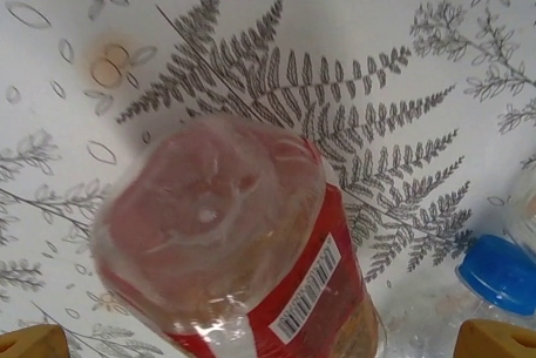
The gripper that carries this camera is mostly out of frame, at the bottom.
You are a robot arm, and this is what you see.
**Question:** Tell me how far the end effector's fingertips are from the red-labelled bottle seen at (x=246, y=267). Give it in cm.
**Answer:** ~1.6 cm

